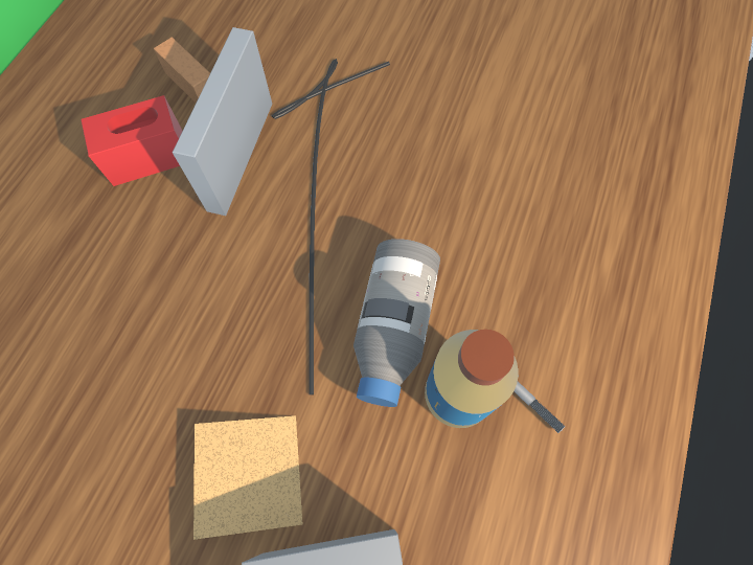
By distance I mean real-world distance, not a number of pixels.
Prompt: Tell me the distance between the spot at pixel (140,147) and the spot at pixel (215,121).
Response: 8.8 centimeters

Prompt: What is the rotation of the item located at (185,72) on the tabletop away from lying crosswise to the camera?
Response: 47°

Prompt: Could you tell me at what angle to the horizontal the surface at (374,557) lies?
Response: 0°

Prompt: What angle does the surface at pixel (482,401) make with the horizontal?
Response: 61°

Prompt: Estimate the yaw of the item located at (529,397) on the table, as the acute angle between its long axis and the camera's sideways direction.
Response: 46°

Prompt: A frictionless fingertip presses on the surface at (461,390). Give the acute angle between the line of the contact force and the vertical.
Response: 61°

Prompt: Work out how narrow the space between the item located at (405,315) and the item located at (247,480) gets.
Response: 5.2 centimeters

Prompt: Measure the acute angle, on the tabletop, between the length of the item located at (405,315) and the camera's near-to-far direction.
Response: 12°

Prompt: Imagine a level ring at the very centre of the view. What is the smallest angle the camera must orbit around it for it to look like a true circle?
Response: 22°

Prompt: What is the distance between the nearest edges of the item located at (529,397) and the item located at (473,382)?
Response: 0.5 centimeters

